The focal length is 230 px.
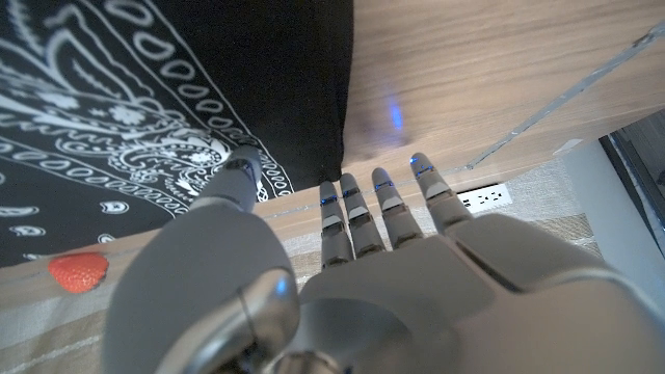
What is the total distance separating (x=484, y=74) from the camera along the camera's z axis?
0.438 ft

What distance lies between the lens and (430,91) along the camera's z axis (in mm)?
137

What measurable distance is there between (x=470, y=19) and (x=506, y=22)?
0.021m

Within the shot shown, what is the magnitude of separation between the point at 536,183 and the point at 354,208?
646 mm

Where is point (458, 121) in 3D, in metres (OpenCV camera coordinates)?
(0.104, -0.053, 0.184)

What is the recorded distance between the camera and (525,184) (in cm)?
55.8

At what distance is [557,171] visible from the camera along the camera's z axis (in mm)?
561

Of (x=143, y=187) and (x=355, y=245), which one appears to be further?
(x=143, y=187)

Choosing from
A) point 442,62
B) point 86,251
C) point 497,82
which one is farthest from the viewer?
point 86,251

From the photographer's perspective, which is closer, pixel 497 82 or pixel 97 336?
pixel 497 82

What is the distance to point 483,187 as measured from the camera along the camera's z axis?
0.538 m

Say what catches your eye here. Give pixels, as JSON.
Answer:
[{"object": "bandana", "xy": [126, 125]}]

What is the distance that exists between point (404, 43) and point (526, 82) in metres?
0.110

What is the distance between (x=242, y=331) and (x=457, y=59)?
0.456 ft

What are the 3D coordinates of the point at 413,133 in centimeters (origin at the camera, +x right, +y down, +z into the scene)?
(6.9, -4.4, 18.7)

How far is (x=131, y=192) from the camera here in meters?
0.147

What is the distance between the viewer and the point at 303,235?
0.581 meters

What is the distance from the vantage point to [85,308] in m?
0.582
